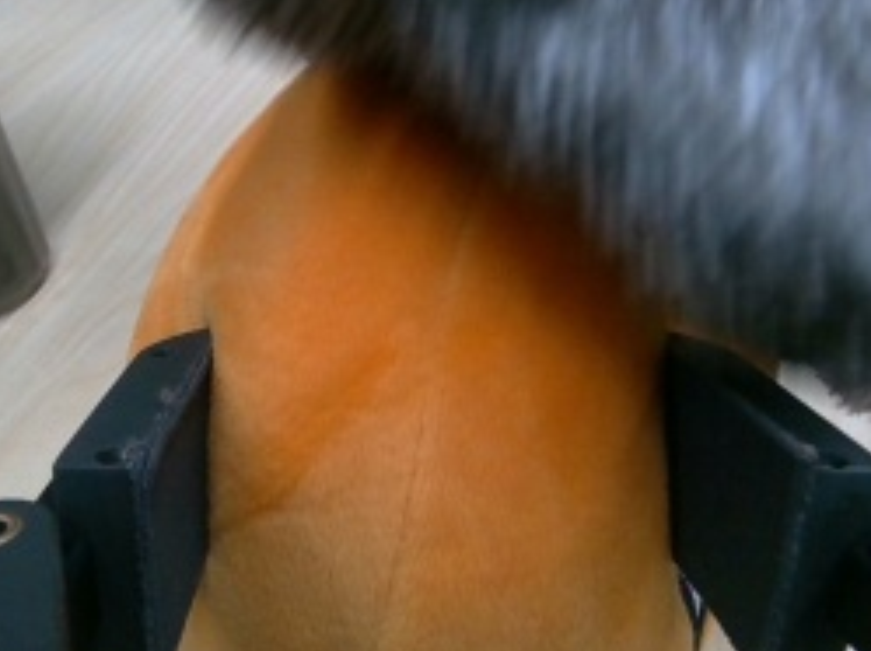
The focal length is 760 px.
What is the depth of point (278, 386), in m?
0.084
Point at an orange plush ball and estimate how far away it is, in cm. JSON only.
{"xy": [428, 439], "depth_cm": 7.9}
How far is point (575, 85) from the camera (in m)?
0.079
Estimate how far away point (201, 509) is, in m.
0.086
